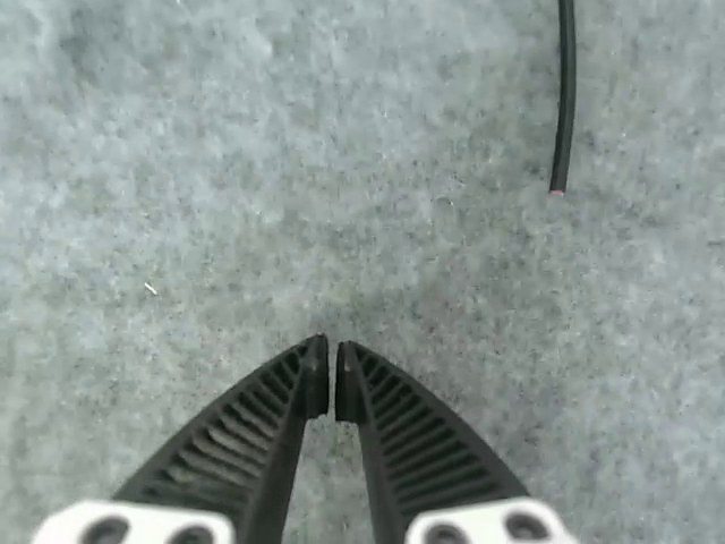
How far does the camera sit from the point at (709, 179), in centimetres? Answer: 15.7 cm
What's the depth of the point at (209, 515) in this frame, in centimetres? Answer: 7.4 cm
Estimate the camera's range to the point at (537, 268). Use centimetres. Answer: 14.8 cm
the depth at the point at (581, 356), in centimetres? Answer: 14.6 cm
